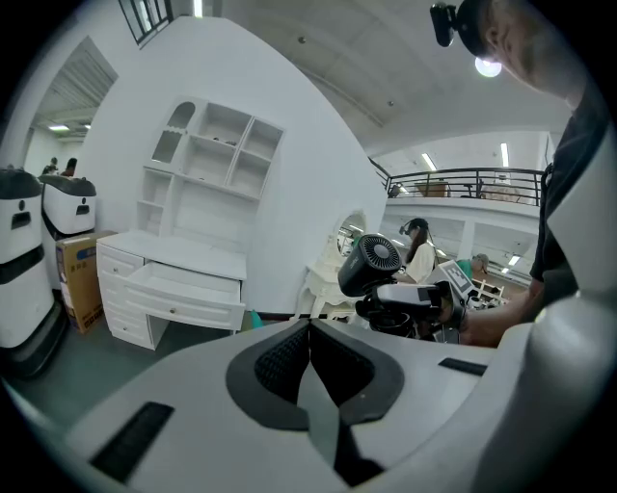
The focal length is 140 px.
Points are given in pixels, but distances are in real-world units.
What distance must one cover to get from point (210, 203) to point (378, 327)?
1439mm

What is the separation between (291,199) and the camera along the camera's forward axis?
1.431 meters

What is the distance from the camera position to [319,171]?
148.9cm

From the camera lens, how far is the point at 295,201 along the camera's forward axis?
145.4cm

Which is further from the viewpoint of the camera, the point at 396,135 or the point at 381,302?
the point at 396,135

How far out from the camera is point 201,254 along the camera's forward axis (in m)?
0.895

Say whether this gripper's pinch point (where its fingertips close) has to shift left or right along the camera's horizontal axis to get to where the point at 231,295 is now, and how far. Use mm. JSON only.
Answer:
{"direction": "left", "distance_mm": 452}

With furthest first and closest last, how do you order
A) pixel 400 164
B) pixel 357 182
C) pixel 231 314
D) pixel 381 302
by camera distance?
pixel 400 164, pixel 357 182, pixel 231 314, pixel 381 302

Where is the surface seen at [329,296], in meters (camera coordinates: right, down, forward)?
(0.196, 0.469, 1.333)

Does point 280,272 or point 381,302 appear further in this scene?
point 280,272

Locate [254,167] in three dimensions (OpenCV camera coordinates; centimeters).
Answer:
(-50.6, -74.4, 120.5)

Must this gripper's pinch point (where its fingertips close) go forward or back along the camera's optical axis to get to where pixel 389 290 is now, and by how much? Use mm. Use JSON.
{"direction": "forward", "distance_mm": 55}

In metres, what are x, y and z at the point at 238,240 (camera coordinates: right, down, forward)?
(-0.656, -0.063, 1.286)

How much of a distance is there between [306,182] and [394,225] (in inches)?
174.93

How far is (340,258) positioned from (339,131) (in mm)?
1590

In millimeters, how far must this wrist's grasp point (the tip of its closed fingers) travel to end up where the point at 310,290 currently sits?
1465

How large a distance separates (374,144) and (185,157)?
600.9cm

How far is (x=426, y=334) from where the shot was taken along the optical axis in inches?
5.95

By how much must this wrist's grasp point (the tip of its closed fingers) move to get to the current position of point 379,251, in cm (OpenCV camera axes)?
(9.7, -4.6, 9.2)

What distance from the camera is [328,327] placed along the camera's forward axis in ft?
0.302

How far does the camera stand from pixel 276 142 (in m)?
1.224

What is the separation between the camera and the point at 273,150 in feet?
4.050

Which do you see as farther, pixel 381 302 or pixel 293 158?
pixel 293 158

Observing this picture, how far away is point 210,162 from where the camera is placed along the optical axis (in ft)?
3.408

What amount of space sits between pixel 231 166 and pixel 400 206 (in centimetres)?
446.7

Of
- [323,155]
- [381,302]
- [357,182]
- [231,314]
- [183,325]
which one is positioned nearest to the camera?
[381,302]

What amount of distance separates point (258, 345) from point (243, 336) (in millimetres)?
15
